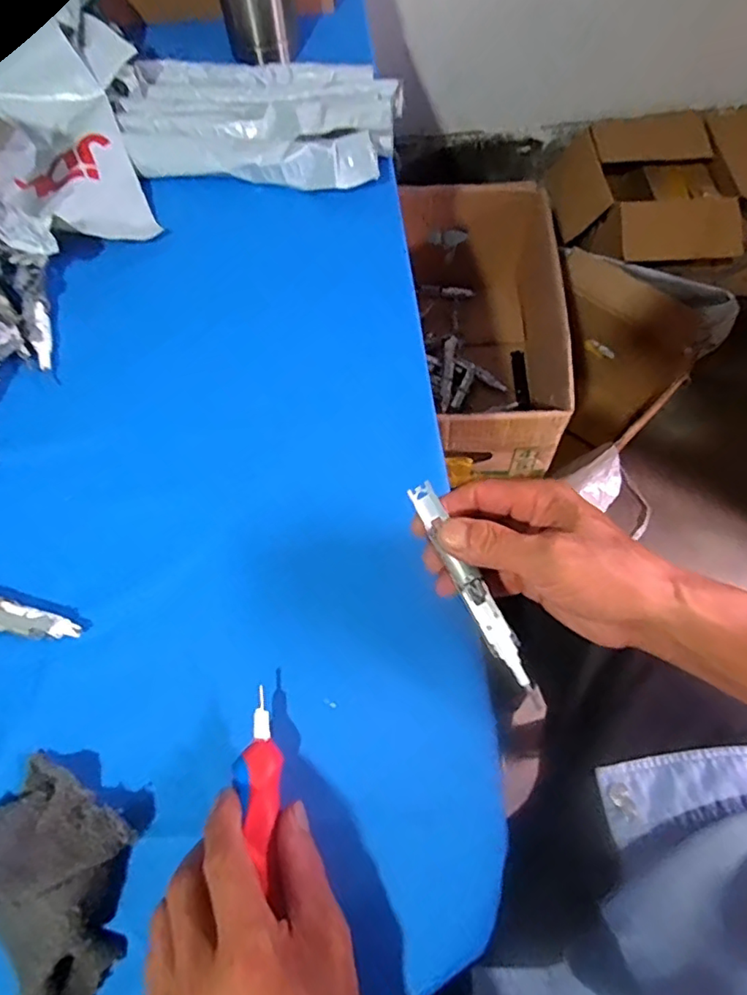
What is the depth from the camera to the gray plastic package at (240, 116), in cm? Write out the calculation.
Opposite edges: (113, 105), (402, 113)
True span across the line of sight ≈ 28.6 cm
Apparent span = √((402 − 113)² + (113 − 105)²) = 289 px
Focal length ≈ 570 px
Distance = focal length × true span / apparent span = 570 × 28.6 / 289 = 56.4 cm
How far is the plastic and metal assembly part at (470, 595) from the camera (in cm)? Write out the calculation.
Opposite edges: (415, 486), (543, 714)
True span across the line of sight ≈ 15.6 cm
Apparent span = √((543 − 415)² + (714 − 486)²) = 261 px
Distance = focal length × true span / apparent span = 570 × 15.6 / 261 = 34.1 cm
